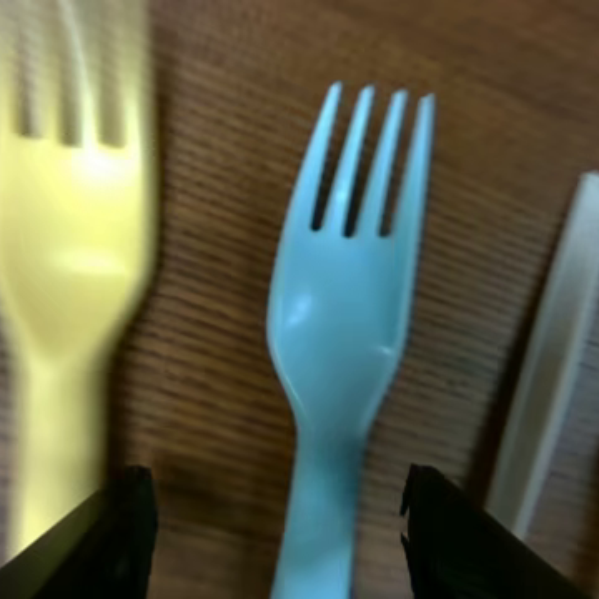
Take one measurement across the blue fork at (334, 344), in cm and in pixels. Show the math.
Actual span ≈ 2.5 cm
Opposite edges: (268, 334), (400, 354)
Span in the image = √((400 − 268)² + (354 − 334)²) = 134 px
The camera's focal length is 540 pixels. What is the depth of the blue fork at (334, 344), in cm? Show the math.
Distance from the camera = focal length × actual span / span in the image = 540 × 2.5 / 134 = 10.1 cm
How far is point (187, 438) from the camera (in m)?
0.10
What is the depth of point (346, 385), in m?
0.10
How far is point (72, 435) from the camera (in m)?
0.10
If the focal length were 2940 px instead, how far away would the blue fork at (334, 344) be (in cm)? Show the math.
Distance from the camera = focal length × actual span / span in the image = 2940 × 2.5 / 134 = 54.9 cm
